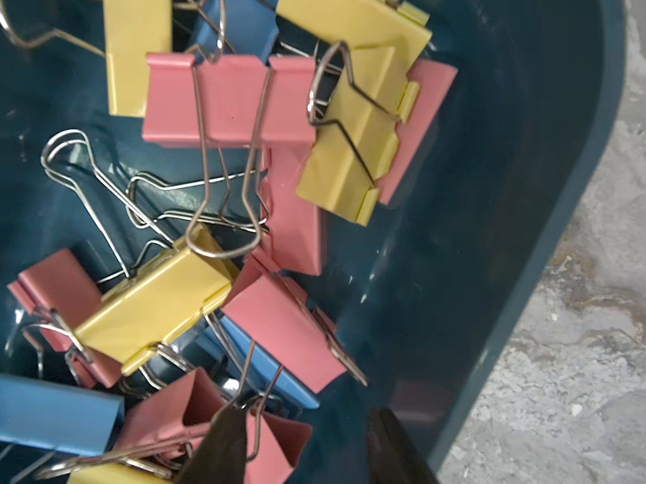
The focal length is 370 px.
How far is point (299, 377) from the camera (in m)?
0.14
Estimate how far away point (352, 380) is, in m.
0.14
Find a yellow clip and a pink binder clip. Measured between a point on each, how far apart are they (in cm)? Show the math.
Yellow clip: at (343, 8), depth ≈ 11.9 cm
Pink binder clip: at (229, 79), depth ≈ 11.0 cm
Difference in the image plane ≈ 4.3 cm
Depth difference = 11.9 - 11.0 = 0.9 cm
Total distance = sqrt(difference in the image plane^2 + depth difference^2) = sqrt(4.3^2 + 0.9^2) = 4.4 cm
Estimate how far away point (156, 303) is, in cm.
12.8
